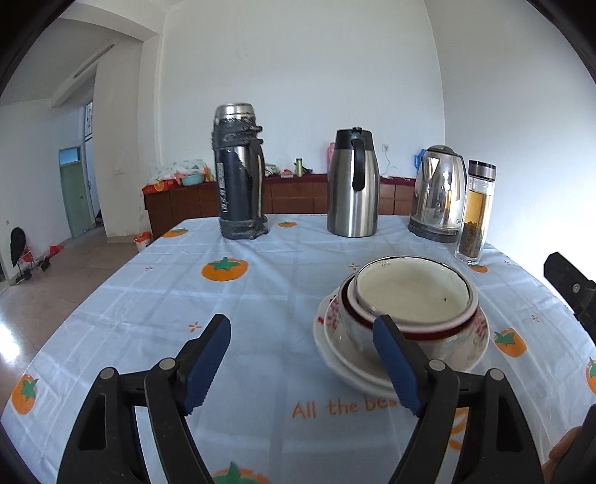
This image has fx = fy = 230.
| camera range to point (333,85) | 6.6 feet. |
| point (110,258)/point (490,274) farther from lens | Point (110,258). |
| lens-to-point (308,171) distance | 7.8 feet. |
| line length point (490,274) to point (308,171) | 7.5 feet. |
